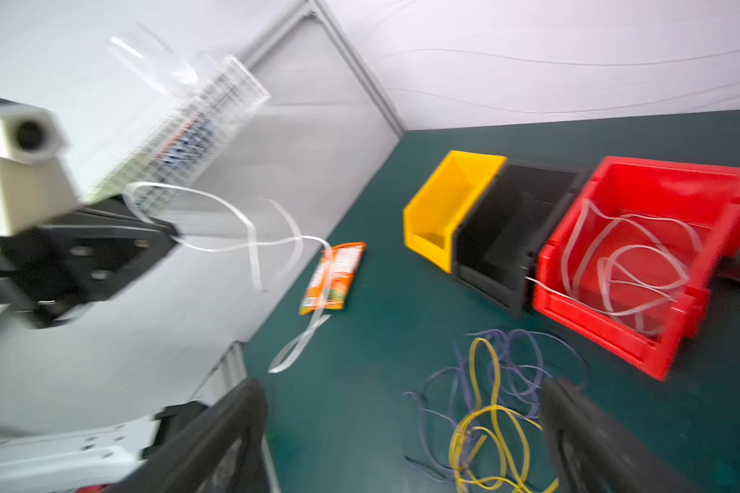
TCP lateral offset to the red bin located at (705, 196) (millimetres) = right: 308
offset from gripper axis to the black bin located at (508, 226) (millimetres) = right: 171, down: 106
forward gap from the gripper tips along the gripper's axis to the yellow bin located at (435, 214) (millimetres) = 417
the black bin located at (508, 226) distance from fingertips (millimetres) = 404
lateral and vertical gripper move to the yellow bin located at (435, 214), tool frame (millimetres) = right: 62, down: 115
